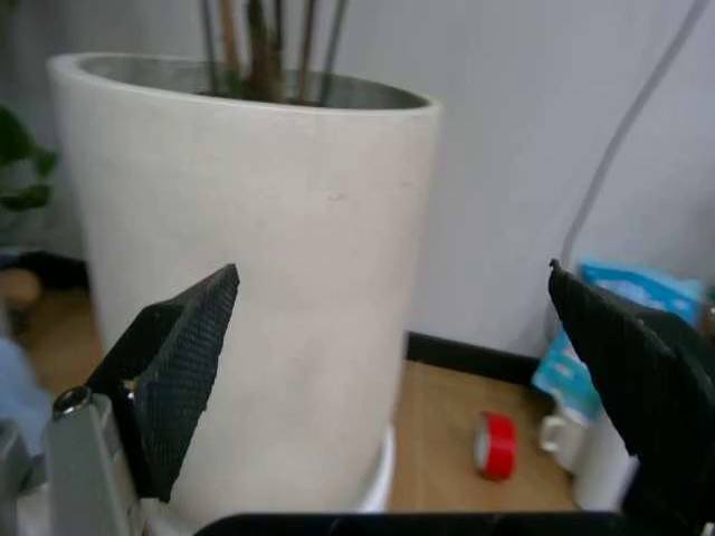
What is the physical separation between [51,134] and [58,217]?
0.168 m

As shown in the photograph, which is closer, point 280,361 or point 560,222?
point 280,361

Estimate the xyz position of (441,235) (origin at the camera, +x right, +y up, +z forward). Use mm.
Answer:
(198, 61, 815)

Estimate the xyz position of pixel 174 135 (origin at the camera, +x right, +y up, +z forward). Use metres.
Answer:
(-0.131, 0.074, 0.261)

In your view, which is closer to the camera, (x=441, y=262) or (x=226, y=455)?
(x=226, y=455)

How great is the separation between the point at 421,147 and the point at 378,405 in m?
0.225

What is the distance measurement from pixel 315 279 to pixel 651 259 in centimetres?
79.8

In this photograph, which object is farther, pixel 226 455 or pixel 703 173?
pixel 703 173

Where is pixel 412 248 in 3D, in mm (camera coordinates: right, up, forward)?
(63, 18, 385)

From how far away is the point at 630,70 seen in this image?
2.183 ft

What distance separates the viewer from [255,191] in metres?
0.274

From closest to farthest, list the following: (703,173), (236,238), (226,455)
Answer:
1. (236,238)
2. (226,455)
3. (703,173)

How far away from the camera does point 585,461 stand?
24.80 inches

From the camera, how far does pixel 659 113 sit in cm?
67.7

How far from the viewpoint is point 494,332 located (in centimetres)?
86.0

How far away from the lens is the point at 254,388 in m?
0.330

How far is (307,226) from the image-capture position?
29.4cm

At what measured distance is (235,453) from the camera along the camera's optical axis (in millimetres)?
355

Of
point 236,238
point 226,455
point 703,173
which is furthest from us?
point 703,173

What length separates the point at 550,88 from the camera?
2.284 ft

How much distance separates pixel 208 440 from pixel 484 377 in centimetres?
70.9

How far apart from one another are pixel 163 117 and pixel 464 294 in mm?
719

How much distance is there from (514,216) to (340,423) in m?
0.574
